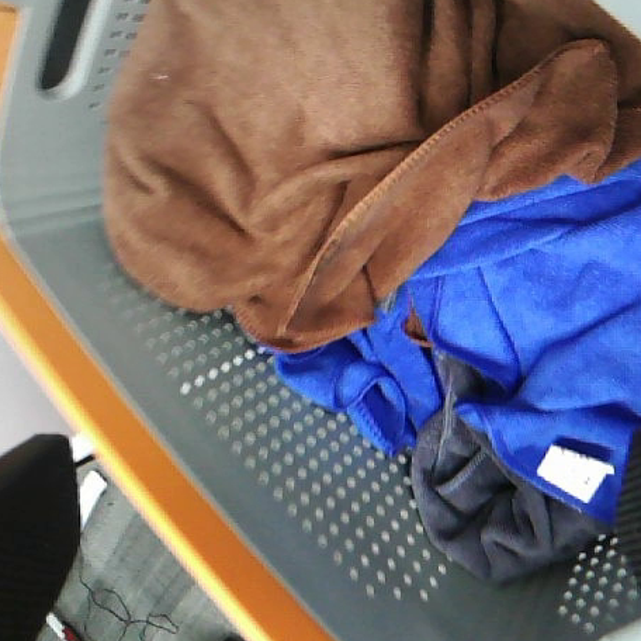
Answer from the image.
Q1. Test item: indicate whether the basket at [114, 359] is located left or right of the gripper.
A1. The answer is left.

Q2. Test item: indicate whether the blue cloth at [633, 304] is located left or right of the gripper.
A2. The answer is right.

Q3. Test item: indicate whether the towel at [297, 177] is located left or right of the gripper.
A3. The answer is left.

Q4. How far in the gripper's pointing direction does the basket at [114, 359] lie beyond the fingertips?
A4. I'd say 222 mm.

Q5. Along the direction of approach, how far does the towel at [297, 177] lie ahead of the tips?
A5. 242 mm along the approach axis.

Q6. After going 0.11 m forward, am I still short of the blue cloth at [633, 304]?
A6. Yep.

